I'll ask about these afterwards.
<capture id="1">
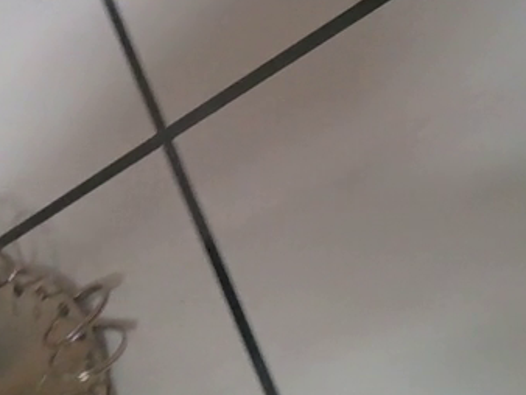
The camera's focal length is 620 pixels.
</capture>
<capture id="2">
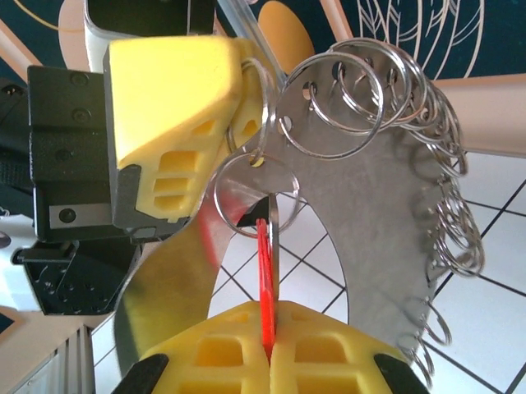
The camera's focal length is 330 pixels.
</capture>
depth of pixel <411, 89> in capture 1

approximately 14.3 cm

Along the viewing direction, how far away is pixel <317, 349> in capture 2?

approximately 7.1 cm

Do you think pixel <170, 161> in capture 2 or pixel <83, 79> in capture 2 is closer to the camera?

pixel <170, 161> in capture 2

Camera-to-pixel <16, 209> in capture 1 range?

approximately 19.1 cm

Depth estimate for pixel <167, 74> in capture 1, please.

approximately 17.0 cm

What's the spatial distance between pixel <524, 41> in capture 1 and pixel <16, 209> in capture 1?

approximately 15.0 cm

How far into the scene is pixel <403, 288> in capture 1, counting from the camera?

approximately 14.1 cm

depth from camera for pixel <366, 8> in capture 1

approximately 14.8 cm

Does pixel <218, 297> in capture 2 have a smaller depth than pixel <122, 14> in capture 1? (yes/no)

no

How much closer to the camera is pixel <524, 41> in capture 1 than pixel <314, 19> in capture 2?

46.5 cm

